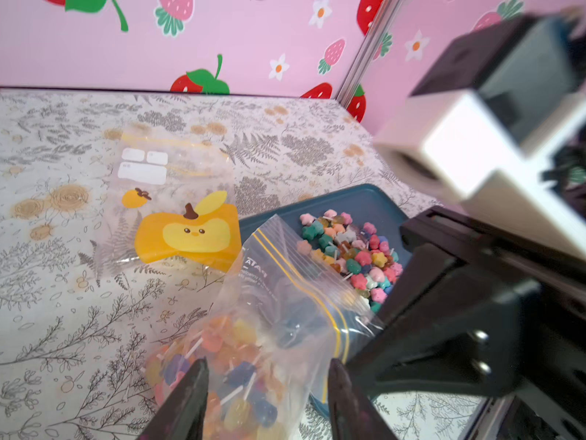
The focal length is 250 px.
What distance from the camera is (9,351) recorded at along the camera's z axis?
0.19 metres

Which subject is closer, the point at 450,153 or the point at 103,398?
the point at 450,153

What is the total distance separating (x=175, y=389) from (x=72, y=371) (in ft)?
0.74

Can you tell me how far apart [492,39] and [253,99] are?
0.62 metres

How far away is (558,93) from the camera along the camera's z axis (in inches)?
3.04

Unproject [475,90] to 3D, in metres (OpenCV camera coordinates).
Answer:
(0.051, -0.034, 0.075)

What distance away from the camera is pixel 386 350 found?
0.356 feet

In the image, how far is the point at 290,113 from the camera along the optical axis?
65.1 centimetres

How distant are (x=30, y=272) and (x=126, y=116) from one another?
30.2cm

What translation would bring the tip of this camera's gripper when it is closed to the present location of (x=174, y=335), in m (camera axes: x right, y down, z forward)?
(-0.119, 0.063, 0.158)

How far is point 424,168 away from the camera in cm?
8.0

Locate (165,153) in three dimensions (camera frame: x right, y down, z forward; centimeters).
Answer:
(-22.0, -10.6, 40.6)

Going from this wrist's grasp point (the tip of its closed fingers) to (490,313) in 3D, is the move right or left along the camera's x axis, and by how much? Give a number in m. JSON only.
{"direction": "right", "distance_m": 0.083}

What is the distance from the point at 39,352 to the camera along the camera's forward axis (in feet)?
0.66

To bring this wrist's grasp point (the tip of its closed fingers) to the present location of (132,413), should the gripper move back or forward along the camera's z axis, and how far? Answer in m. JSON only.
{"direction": "forward", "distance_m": 0.109}

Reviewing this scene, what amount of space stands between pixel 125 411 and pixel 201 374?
0.20 metres

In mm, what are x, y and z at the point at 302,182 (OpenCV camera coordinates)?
(16, -69, 493)

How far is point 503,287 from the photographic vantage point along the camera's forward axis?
0.323 feet

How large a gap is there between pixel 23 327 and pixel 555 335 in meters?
0.37

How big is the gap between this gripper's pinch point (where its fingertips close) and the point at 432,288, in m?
0.08

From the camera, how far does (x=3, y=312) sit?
208 mm

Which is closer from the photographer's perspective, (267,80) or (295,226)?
(295,226)

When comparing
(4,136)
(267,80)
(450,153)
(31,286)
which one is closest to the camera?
(450,153)

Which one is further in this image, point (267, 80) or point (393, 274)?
point (267, 80)

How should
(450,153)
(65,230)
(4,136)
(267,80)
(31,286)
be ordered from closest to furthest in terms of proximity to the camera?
1. (450,153)
2. (31,286)
3. (65,230)
4. (4,136)
5. (267,80)

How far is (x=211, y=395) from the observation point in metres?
0.15

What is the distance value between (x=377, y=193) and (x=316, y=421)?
0.42 metres
